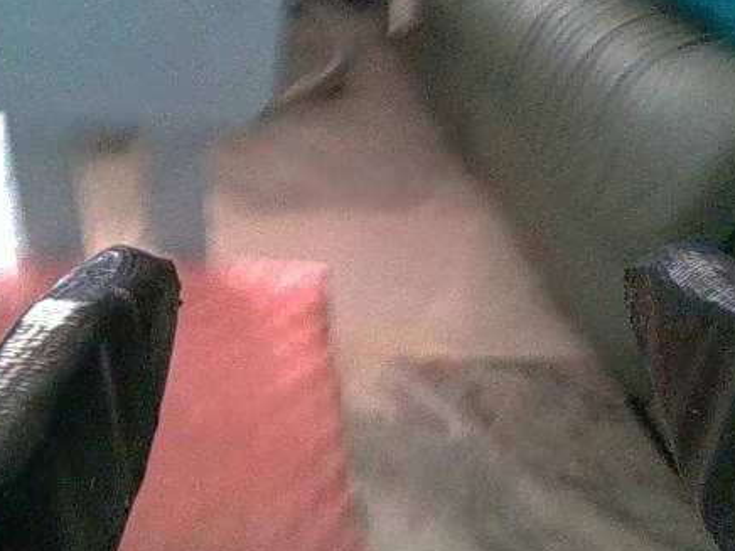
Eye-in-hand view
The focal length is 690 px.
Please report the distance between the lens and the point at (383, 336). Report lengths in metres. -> 0.95 m
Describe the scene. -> Two black gripper fingers frame a blurry indoor view. A coral-red, fabric-like item is at the lower left, and a grey-green, leather-like piece of furniture with creases is on the right. Between and beyond them are beige and brownish surfaces, with a blue-grey area at the upper left.
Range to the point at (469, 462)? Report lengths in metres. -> 0.83 m
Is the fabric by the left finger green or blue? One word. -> Red
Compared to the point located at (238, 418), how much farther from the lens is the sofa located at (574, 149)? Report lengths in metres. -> 0.37 m
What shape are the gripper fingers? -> They taper toward blunt, rounded tips.
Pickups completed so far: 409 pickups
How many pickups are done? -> 409 pickups have been completed so far.
